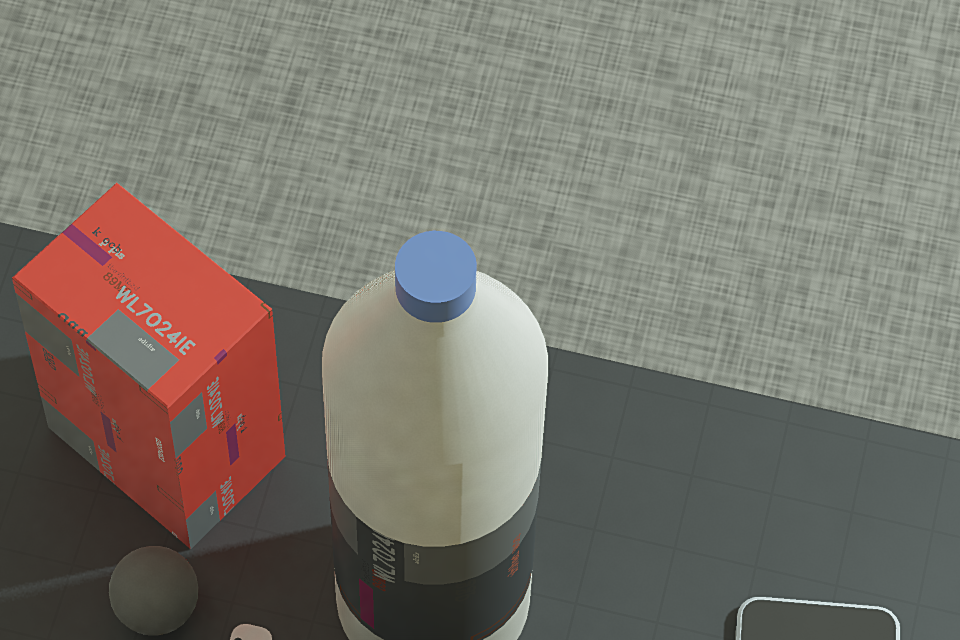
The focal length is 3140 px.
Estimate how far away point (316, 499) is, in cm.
144.6
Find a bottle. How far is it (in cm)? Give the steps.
Pixel: (434, 449)
Edges: (326, 435), (542, 435)
Size in pixels = 542 − 326 = 216 px
True size ≈ 8.5 cm
Depth = focal length × true size / size in pixels = 3140 × 8.5 / 216 = 123.6 cm
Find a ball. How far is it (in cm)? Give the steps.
Pixel: (153, 590)
Edges: (109, 590), (197, 590)
Size in pixels = 197 − 109 = 88 px
True size ≈ 3.9 cm
Depth = focal length × true size / size in pixels = 3140 × 3.9 / 88 = 139.2 cm
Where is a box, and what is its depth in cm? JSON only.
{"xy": [153, 363], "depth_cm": 131.2}
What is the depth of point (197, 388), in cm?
131.5
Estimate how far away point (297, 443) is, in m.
1.459
